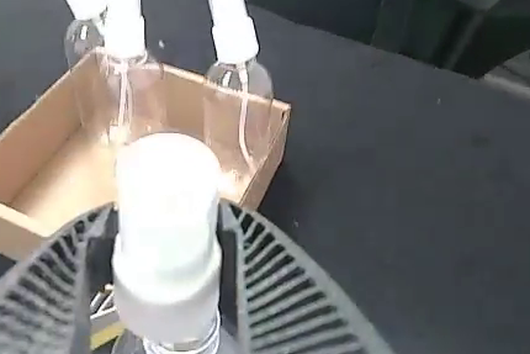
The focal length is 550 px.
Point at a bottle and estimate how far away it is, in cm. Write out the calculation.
Pixel: (238, 102)
Endpoints: (209, 86), (272, 87)
Span in pixels = sqrt((272 - 209)^2 + (87 - 86)^2) = 63 px
Real span ≈ 3.6 cm
Depth = focal length * real span / span in pixels = 550 * 3.6 / 63 = 31.4 cm
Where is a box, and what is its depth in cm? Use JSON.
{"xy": [43, 174], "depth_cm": 37.1}
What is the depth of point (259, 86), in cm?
31.0
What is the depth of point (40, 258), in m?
0.106
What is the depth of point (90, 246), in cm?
11.3
